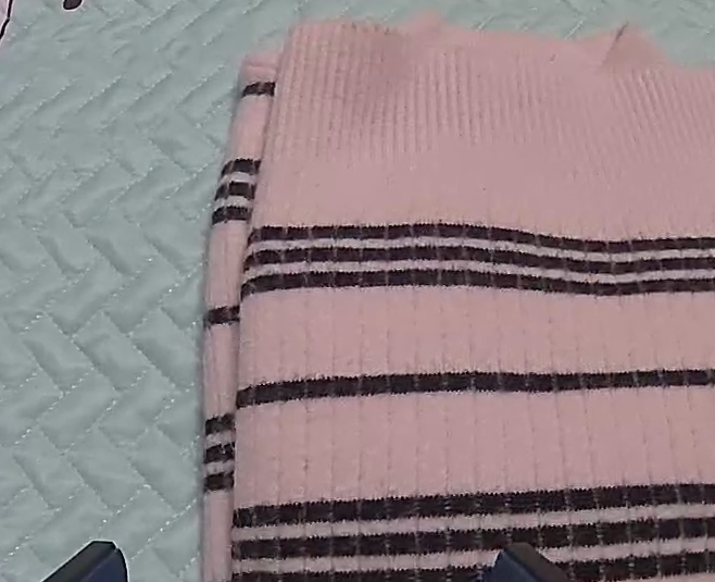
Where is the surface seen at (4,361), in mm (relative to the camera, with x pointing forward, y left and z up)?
(275, 128, -24)

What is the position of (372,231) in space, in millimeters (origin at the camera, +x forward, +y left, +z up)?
(257, -5, 19)

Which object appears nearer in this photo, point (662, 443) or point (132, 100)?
point (662, 443)

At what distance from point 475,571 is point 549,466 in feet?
0.120

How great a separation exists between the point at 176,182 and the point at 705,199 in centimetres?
19.7

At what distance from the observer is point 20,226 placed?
295mm

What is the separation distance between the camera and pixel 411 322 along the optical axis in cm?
24.0

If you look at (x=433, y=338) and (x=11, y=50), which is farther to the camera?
(x=11, y=50)

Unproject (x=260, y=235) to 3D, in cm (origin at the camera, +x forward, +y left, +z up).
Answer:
(25.7, 3.1, 1.8)

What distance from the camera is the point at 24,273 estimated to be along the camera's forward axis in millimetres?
288

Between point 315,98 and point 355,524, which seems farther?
point 315,98

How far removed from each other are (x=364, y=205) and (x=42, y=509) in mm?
150

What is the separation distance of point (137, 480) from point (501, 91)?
19.2cm

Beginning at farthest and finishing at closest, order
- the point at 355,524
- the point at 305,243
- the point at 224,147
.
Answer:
1. the point at 224,147
2. the point at 305,243
3. the point at 355,524

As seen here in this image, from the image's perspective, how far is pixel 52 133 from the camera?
1.023ft

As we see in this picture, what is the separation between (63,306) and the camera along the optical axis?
0.284m

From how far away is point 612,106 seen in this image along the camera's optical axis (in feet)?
0.975

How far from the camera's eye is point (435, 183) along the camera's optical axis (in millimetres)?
266

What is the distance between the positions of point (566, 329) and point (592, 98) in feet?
0.354

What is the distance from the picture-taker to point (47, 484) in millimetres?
259

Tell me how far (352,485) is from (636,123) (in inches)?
6.89

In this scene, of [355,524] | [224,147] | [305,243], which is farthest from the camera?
[224,147]

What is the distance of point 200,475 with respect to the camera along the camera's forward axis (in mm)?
264
